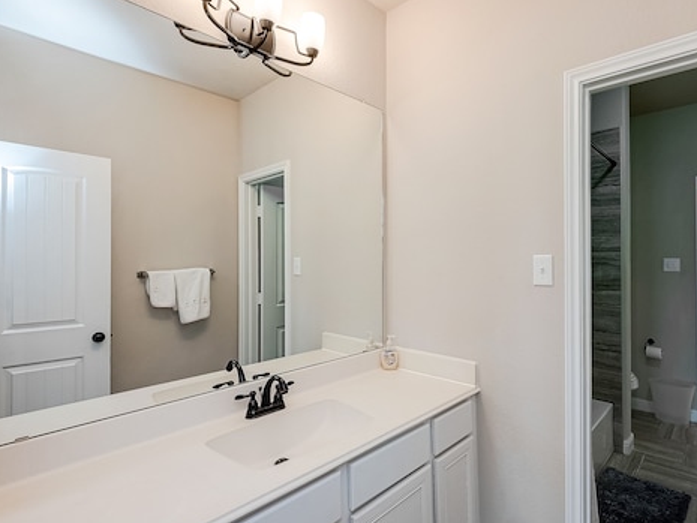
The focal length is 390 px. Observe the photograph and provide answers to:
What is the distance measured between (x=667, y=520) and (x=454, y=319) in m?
1.60

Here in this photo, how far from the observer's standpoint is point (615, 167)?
99.4 inches

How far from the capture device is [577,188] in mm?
1350

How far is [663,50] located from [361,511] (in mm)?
1769

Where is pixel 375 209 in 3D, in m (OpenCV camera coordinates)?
(0.16, -0.28, 2.06)

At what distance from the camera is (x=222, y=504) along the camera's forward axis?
0.98 m

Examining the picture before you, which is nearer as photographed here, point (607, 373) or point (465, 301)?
point (465, 301)

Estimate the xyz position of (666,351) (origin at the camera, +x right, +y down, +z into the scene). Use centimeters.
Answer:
(279, 79, 309)

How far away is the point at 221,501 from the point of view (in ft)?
3.24

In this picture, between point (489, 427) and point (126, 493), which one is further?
point (489, 427)

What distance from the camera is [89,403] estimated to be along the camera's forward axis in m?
1.28

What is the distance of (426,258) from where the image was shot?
6.19 ft

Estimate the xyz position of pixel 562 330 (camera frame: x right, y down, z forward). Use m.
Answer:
(0.82, 0.26, 1.40)

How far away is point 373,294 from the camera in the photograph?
206 cm

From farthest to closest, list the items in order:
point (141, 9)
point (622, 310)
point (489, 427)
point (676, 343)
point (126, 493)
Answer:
1. point (676, 343)
2. point (622, 310)
3. point (489, 427)
4. point (141, 9)
5. point (126, 493)

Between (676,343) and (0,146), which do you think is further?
(676,343)

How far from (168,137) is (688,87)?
3.53 meters

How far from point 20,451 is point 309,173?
1361mm

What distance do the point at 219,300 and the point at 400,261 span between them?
888 millimetres

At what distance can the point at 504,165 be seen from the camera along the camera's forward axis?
1571 millimetres

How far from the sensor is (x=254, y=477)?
1.08 m

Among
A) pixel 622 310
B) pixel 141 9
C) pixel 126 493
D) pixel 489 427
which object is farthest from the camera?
pixel 622 310

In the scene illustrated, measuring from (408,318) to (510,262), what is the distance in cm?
63
